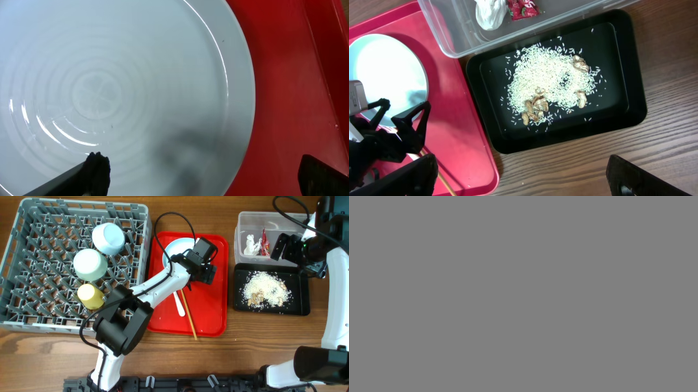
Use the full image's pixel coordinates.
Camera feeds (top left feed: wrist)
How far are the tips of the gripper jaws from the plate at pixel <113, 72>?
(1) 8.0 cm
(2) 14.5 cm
(1)
